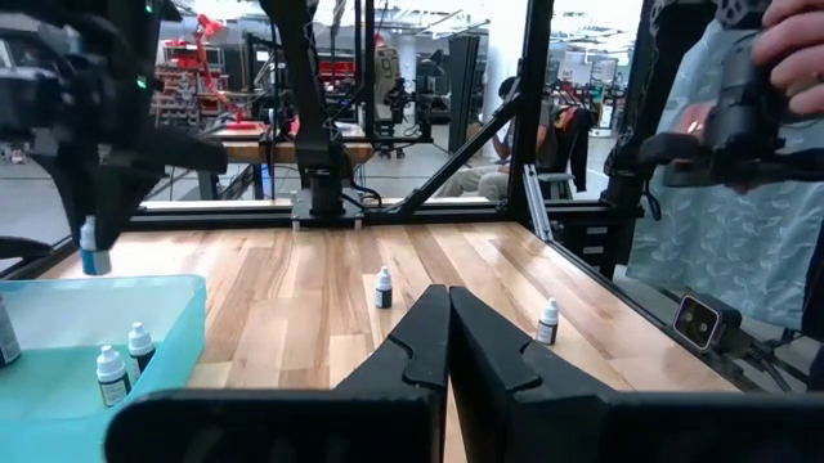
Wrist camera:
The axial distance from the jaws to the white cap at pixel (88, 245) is 8.2 in.
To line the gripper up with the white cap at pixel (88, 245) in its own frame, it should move 10.7 in to the left and 2.5 in down.
